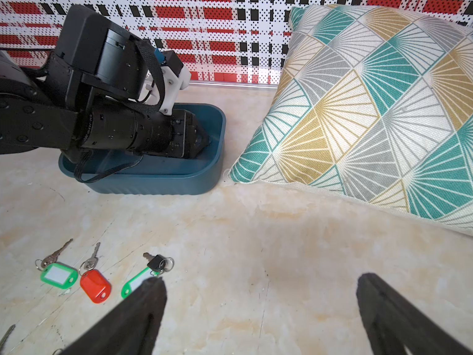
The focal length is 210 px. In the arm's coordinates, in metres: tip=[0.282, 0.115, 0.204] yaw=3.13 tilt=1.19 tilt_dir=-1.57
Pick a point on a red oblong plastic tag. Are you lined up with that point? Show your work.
Red oblong plastic tag: at (95, 285)
Spot straight below the gripper: (263, 339)
Offset right in the picture ≈ -0.218 m
Offset up in the picture ≈ 0.048 m
Picture right, in the arm's axes = (cos(yaw), sin(yaw)) = (cos(3.13), sin(3.13)) = (-1.000, 0.012)
Picture up, in the arm's axes = (-sin(yaw), cos(yaw)) = (-0.012, -1.000)
Move = offset right × picture right + offset up × picture up = -0.218 × (-1.000, 0.012) + 0.048 × (-0.012, -1.000) = (0.217, -0.051) m
Target = tip + move = (0.282, 0.115) + (0.217, -0.051) = (0.499, 0.064) m
Distance to move = √(0.217² + (-0.051)²) = 0.223 m
Lined up (within 0.02 m)? 0.223 ≥ 0.02, so no
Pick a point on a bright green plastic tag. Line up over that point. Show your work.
Bright green plastic tag: at (58, 275)
Spot straight below the gripper: (263, 339)
Offset right in the picture ≈ -0.275 m
Offset up in the picture ≈ 0.061 m
Picture right, in the arm's axes = (cos(yaw), sin(yaw)) = (cos(3.13), sin(3.13)) = (-1.000, 0.012)
Picture up, in the arm's axes = (-sin(yaw), cos(yaw)) = (-0.012, -1.000)
Move = offset right × picture right + offset up × picture up = -0.275 × (-1.000, 0.012) + 0.061 × (-0.012, -1.000) = (0.274, -0.064) m
Target = tip + move = (0.282, 0.115) + (0.274, -0.064) = (0.556, 0.051) m
Distance to move = √(0.274² + (-0.064)²) = 0.281 m
Lined up before the move (within 0.02 m)? 0.281 ≥ 0.02, so no
